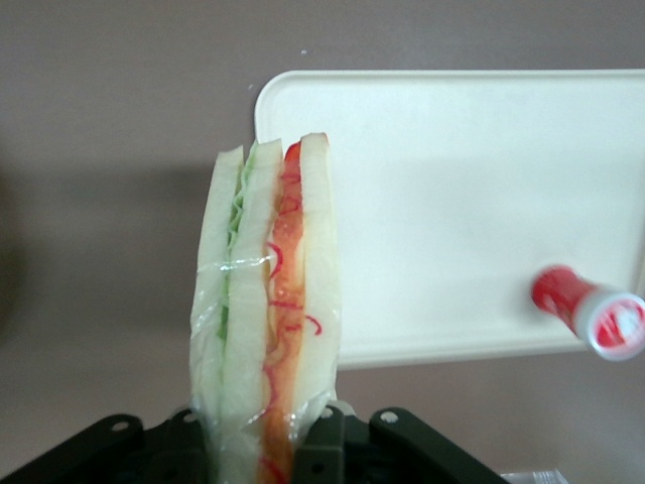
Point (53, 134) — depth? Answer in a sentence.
By my estimate, point (53, 134) is 30.6 cm from the camera.
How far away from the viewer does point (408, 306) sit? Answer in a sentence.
Measured from the camera, point (408, 306) is 37.5 cm away.
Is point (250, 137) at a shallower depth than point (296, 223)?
no
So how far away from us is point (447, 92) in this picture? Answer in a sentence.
The range from the camera to point (447, 92) is 32.4 cm.
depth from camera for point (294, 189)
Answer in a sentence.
The range from the camera to point (294, 189) is 14.1 cm.
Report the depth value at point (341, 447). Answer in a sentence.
Along the camera's viewing axis, point (341, 447) is 8.9 cm out.
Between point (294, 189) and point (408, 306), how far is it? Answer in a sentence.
Going straight from point (408, 306) to point (294, 189) covers 26.3 cm.
